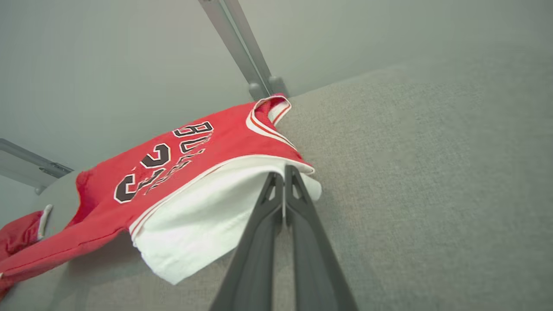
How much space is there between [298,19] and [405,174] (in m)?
0.445

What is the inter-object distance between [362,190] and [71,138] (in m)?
1.046

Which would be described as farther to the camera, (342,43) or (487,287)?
(342,43)

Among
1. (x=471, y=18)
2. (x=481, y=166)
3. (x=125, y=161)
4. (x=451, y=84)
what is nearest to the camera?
(x=481, y=166)

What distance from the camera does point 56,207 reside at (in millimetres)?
433

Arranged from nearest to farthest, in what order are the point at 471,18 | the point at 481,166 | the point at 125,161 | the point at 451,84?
the point at 481,166 → the point at 451,84 → the point at 125,161 → the point at 471,18

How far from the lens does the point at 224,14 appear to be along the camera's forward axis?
19.08 inches

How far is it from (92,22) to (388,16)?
0.699 m

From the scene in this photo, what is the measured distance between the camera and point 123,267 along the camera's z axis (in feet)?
0.913

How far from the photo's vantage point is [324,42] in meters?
0.542

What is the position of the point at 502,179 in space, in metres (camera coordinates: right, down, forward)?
(0.212, 0.024, 0.190)

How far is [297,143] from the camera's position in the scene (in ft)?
0.964

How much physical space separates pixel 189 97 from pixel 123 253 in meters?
0.494

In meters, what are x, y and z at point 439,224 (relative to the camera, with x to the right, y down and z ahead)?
(0.148, 0.064, 0.188)

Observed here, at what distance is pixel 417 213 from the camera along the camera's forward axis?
0.651 ft

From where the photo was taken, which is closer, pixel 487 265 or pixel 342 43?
pixel 487 265

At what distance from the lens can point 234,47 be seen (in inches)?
21.59

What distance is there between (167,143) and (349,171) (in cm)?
30.3

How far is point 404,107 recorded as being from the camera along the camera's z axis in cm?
27.2

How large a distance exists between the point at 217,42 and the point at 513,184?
1.946 ft

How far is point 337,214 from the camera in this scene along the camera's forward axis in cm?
22.2

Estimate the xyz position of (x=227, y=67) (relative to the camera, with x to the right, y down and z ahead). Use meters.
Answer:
(-0.136, -0.242, 0.592)

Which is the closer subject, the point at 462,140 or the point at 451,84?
the point at 462,140
